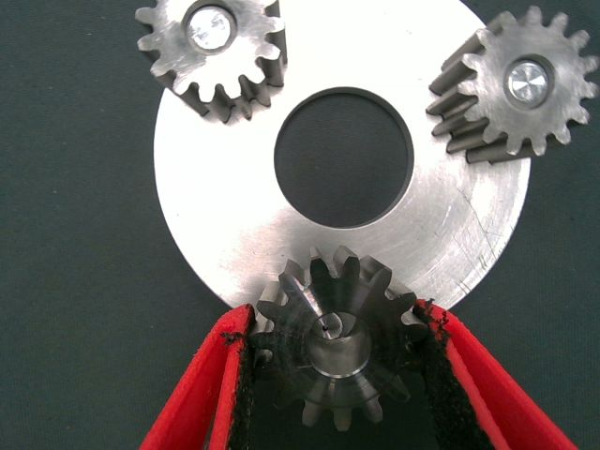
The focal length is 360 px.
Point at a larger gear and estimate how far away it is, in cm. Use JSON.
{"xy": [344, 332], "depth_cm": 9.0}
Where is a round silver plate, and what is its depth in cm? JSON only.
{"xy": [236, 229], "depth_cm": 13.4}
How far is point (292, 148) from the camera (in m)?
0.14
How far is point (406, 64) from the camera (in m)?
0.13
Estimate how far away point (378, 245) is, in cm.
13.7
